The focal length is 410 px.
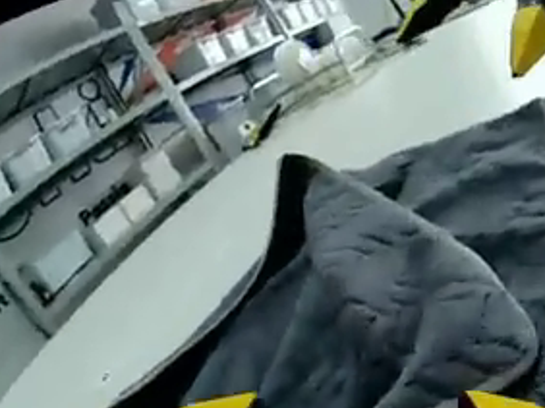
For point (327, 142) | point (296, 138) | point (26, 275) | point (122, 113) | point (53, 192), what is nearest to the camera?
point (327, 142)

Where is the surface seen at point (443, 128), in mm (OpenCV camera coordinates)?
(203, -94, 460)

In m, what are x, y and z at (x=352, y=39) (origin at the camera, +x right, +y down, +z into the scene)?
(0.258, -0.573, 1.326)

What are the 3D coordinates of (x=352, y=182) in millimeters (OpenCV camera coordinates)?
(71, -19, 361)

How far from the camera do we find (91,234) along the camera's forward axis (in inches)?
92.92

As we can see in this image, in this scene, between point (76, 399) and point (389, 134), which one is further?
point (389, 134)

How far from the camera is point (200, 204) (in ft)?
3.59

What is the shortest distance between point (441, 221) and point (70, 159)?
232.8 centimetres

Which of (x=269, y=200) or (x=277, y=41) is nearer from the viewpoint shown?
(x=269, y=200)

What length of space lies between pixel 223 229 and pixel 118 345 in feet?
0.86

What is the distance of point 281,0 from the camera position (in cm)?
442.7

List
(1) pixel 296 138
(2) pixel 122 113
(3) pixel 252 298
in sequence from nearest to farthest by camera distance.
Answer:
(3) pixel 252 298, (1) pixel 296 138, (2) pixel 122 113

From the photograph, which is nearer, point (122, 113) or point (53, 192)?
point (53, 192)

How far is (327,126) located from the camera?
3.098 ft

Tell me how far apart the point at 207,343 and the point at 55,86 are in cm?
286.1

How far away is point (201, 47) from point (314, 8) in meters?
1.77

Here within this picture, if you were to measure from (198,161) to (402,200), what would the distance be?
2757 millimetres

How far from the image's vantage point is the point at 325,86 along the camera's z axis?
132.6cm

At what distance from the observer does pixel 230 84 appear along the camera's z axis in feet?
12.47

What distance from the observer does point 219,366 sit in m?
0.28

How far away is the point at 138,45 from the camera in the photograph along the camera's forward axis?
8.207 feet

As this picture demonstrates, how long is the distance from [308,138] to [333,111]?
0.605 feet

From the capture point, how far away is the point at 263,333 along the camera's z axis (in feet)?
0.93
